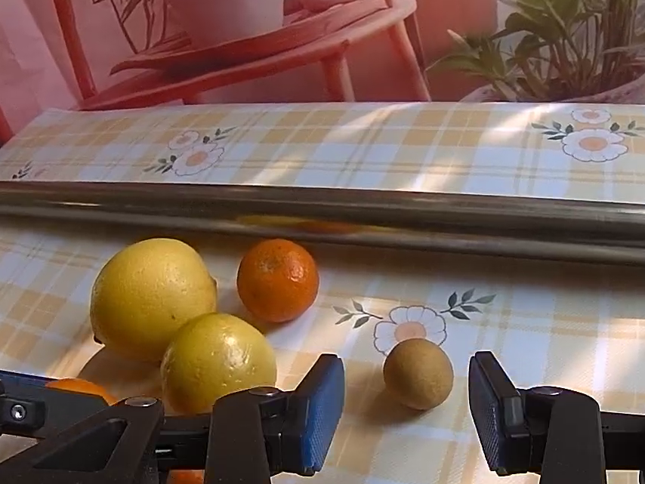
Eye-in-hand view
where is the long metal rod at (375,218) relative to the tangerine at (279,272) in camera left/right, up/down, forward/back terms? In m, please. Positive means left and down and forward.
(-0.04, -0.02, 0.02)
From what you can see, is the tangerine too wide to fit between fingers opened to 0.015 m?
Yes.
